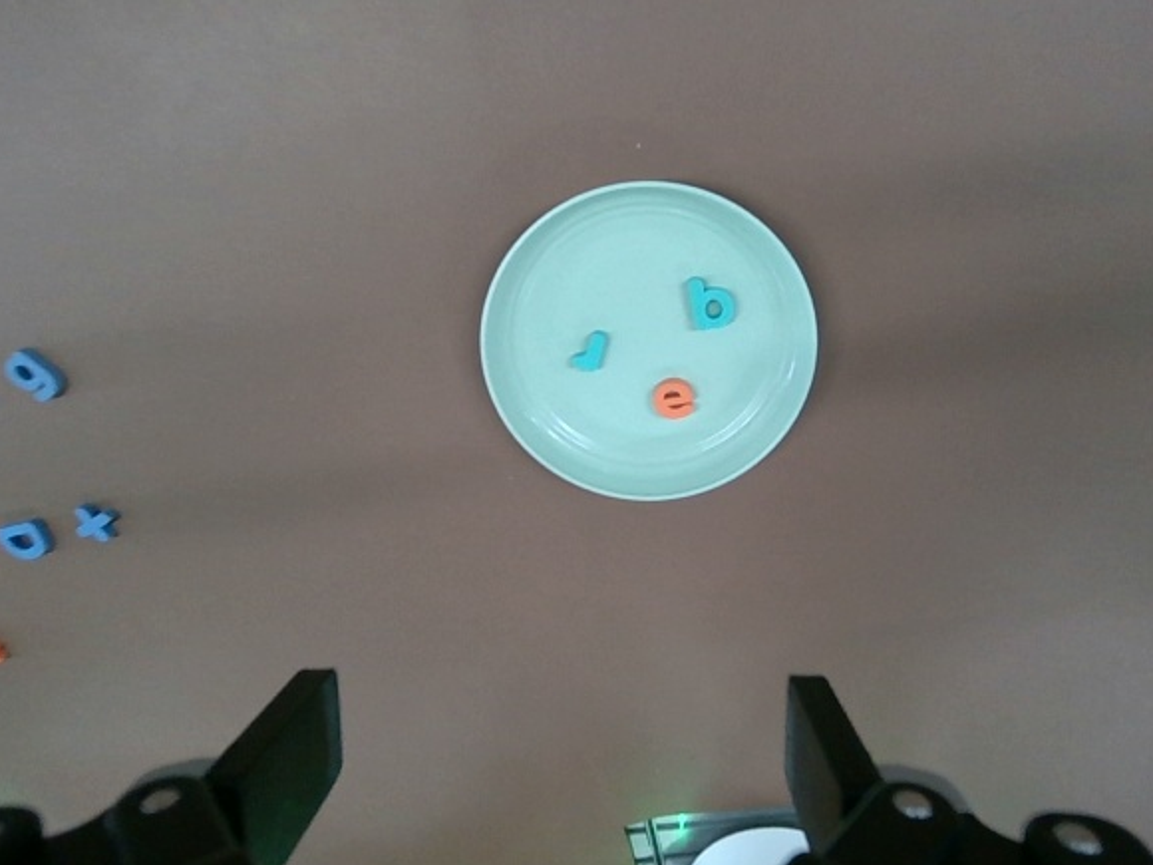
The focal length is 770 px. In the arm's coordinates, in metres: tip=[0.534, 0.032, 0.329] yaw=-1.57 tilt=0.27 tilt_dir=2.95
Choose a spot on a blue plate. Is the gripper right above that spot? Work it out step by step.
Blue plate: at (649, 339)
Going straight down, the gripper lands at: (626, 309)
Gap right in the picture ≈ 0.014 m
Gap up in the picture ≈ -0.018 m
Picture right, in the arm's axes = (cos(yaw), sin(yaw)) = (cos(-1.57), sin(-1.57)) = (0.001, -1.000)
Picture up, in the arm's axes = (-sin(yaw), cos(yaw)) = (1.000, 0.001)
Move = gap right · picture right + gap up · picture up = 0.014 · (0.001, -1.000) + (-0.018) · (1.000, 0.001) = (-0.018, -0.014) m
Goal = tip + move = (0.534, 0.032) + (-0.018, -0.014) = (0.516, 0.018) m
Length of the move = √((-0.018)² + (-0.014)²) = 0.023 m
Lined up (within 0.02 m)? 0.023 ≥ 0.02, so no
